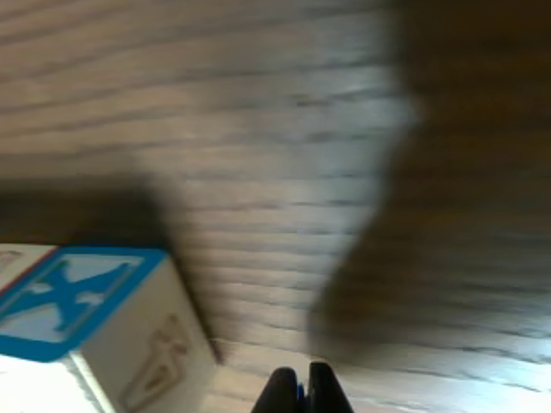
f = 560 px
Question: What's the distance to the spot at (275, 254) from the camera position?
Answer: about 9.1 cm

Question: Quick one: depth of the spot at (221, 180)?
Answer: about 8.7 cm

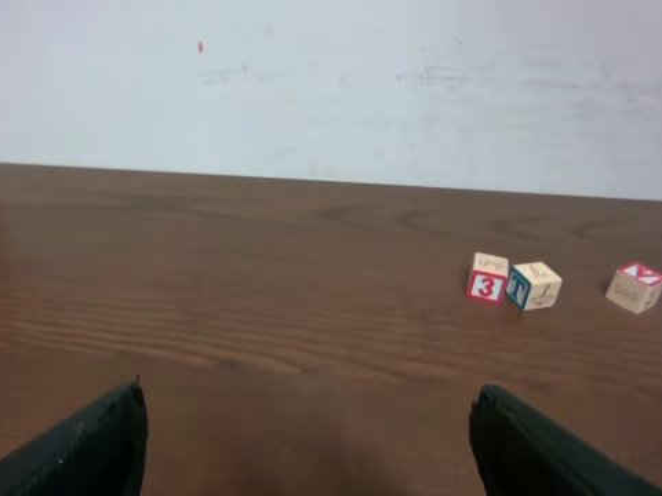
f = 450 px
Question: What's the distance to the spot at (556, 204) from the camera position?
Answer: about 58.4 cm

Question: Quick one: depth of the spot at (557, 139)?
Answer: about 56.7 cm

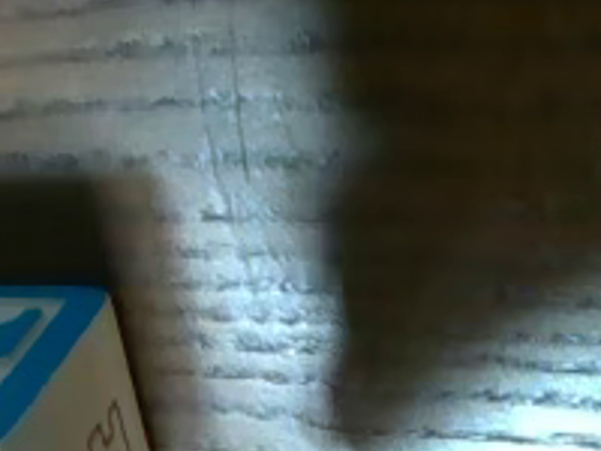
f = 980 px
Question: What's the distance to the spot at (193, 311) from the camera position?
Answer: about 10.1 cm

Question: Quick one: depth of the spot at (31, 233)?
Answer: about 10.1 cm

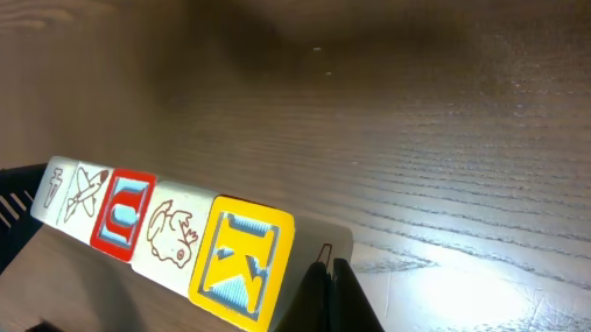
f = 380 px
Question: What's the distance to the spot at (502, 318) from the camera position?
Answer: about 19.6 cm

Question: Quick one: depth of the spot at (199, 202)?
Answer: about 12.6 cm

